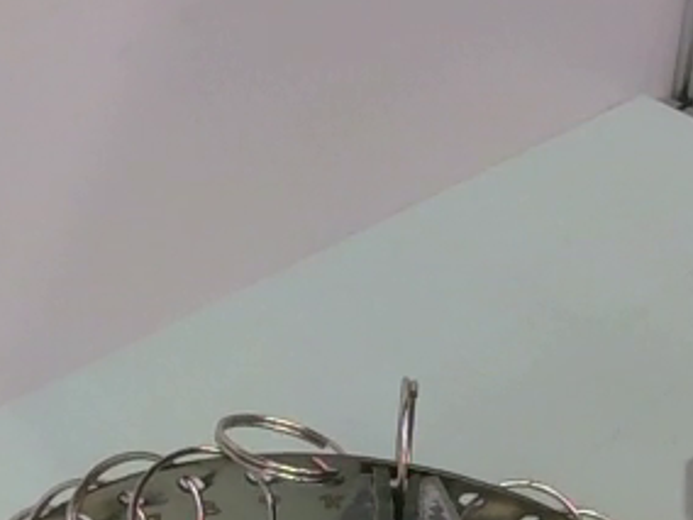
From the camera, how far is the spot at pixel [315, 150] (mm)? Approximately 758 millimetres.
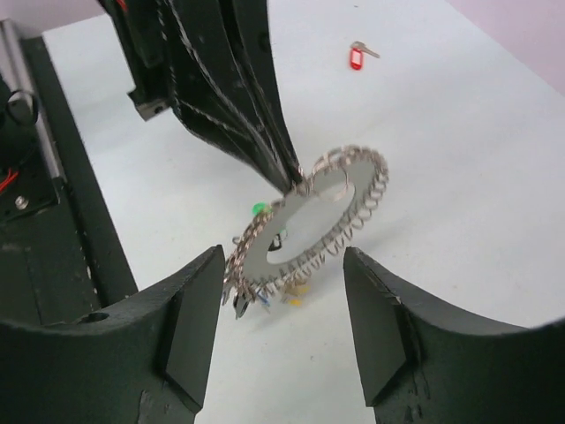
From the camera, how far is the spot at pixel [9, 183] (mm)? Approximately 436 millimetres.
